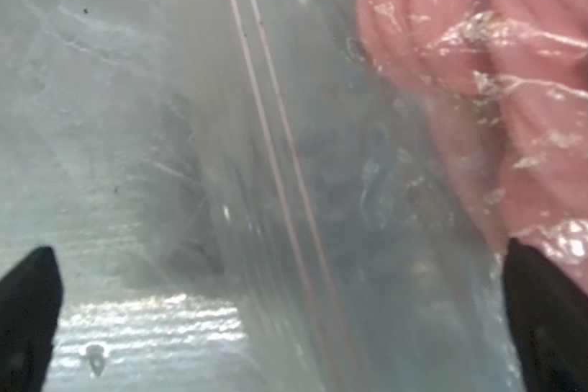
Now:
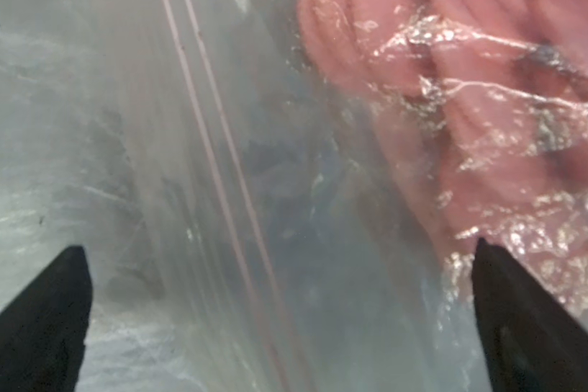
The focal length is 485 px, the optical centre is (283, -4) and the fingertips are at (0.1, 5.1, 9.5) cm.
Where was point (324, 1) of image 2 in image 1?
out of view
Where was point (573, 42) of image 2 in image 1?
out of view
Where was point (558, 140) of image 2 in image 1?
out of view
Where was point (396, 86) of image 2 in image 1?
[449, 80]
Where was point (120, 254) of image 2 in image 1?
[184, 228]
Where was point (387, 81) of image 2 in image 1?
[441, 74]
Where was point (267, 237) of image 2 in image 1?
[319, 220]
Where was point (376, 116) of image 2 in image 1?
[429, 109]
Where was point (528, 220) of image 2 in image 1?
out of view
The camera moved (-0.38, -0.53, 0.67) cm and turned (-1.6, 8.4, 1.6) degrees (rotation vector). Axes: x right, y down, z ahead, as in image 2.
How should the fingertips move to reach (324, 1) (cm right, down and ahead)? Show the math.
Same point in image 1: out of view, so can't triangulate
Depth ≈ 13.3 cm
Right of the camera = (x − centre x) × depth ÷ focal length = (324 − 283) × 13.3 ÷ 485 = 1.1 cm
Down from the camera = (y − centre y) × depth ÷ focal length = (1 − (-4)) × 13.3 ÷ 485 = 0.1 cm
Offset = (right, down, depth) − fingertips = (1.1, 0.1, 13.3) − (0.1, 5.1, 9.5) = (1.0, -5.0, 3.8) cm
Would closing now pinch that exact spot? no
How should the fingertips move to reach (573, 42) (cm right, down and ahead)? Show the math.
Same point in image 1: out of view, so can't triangulate
Depth ≈ 12.2 cm
Right of the camera = (x − centre x) × depth ÷ focal length = (573 − 283) × 12.2 ÷ 485 = 7.3 cm
Down from the camera = (y − centre y) × depth ÷ focal length = (42 − (-4)) × 12.2 ÷ 485 = 1.2 cm
Offset = (right, down, depth) − fingertips = (7.3, 1.2, 12.2) − (0.1, 5.1, 9.5) = (7.2, -3.9, 2.7) cm
Would closing now pinch that exact spot? no
